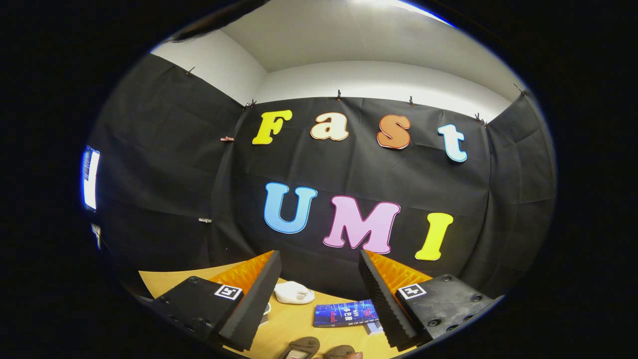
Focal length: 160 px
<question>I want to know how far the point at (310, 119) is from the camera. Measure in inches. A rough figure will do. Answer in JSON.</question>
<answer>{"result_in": 40}</answer>
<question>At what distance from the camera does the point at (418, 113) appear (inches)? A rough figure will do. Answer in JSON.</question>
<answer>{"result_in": 32}</answer>
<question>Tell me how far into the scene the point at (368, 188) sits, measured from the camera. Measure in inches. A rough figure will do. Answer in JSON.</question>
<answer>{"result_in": 32}</answer>
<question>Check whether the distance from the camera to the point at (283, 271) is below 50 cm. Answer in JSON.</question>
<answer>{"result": false}</answer>
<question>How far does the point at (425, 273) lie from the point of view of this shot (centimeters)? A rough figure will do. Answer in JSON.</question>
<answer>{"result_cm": 63}</answer>
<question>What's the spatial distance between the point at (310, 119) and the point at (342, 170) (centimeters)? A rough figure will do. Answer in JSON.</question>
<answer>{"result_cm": 48}</answer>
